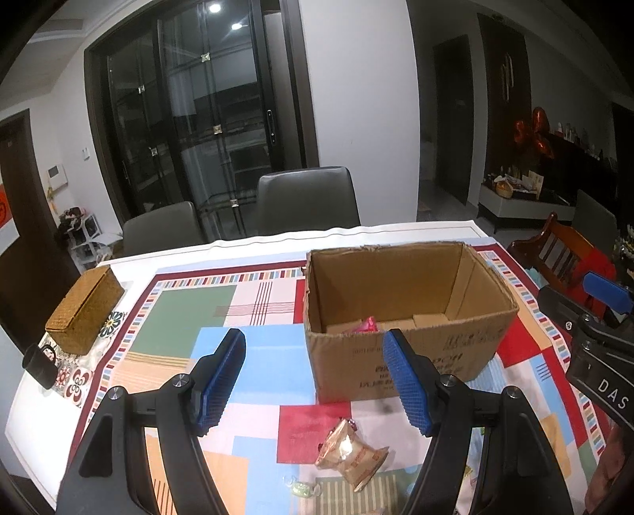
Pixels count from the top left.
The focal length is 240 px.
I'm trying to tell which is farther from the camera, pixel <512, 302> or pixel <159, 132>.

Pixel <159, 132>.

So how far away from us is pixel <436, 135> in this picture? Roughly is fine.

9 feet.

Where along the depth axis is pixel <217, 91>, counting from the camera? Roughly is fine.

4 feet.

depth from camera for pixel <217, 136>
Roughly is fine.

4 feet.

